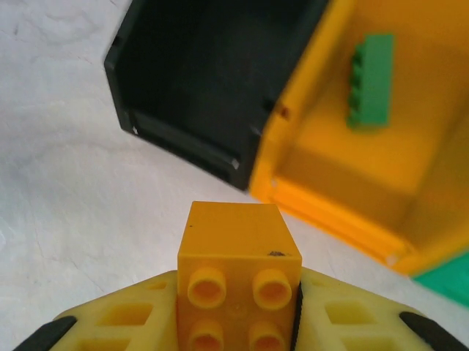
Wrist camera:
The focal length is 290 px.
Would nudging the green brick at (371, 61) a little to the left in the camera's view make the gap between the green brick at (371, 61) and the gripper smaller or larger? smaller
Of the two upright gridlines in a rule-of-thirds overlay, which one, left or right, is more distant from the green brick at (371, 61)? left
